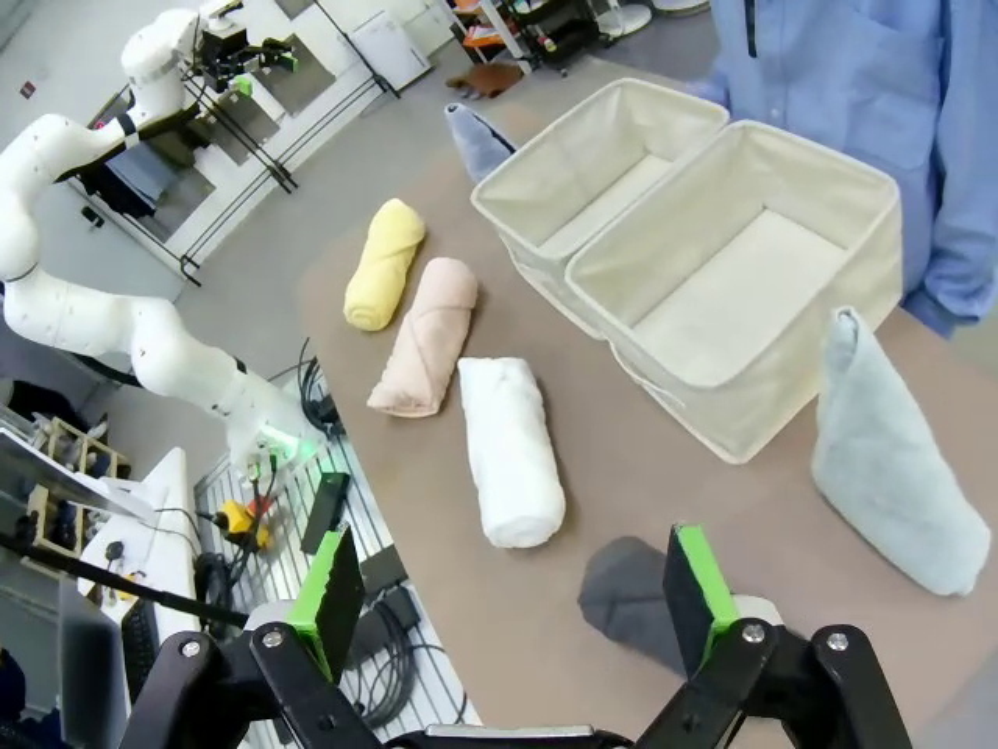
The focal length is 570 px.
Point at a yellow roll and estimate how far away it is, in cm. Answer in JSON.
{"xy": [396, 233], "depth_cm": 89.3}
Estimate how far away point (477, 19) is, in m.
2.95
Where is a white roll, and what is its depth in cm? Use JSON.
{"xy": [510, 456], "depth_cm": 54.9}
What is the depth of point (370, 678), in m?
0.74
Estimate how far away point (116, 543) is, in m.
1.12
